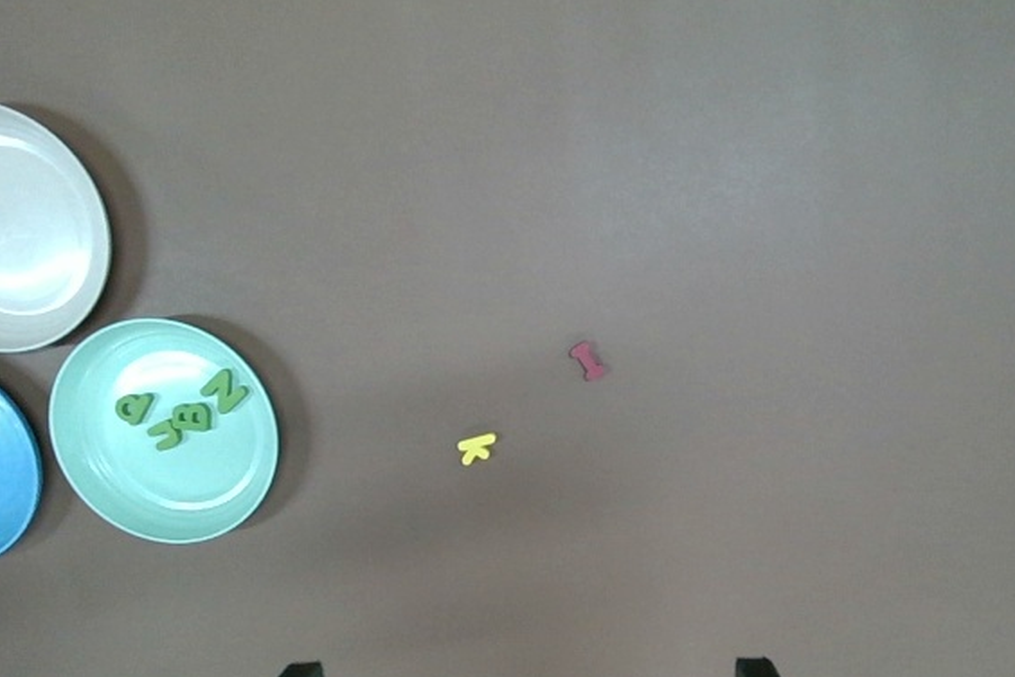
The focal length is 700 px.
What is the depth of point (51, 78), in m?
0.564
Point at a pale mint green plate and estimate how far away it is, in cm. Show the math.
Pixel: (191, 490)
Endpoints: (51, 431), (276, 431)
Size in the image = 276 - 51 = 225 px
Real size ~ 19.8 cm
Depth = focal length * real size / size in the image = 700 * 19.8 / 225 = 61.6 cm
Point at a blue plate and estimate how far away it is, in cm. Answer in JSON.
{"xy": [20, 467], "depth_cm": 61.8}
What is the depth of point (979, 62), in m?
0.542
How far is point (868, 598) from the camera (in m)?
0.639
